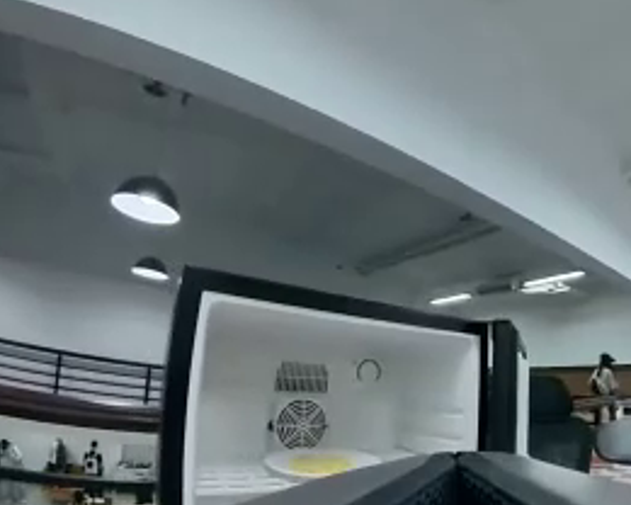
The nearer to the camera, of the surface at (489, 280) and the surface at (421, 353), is the surface at (421, 353).
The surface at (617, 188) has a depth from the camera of 282 centimetres.
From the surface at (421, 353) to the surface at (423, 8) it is 228 centimetres.
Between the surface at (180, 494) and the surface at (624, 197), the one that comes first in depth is the surface at (180, 494).
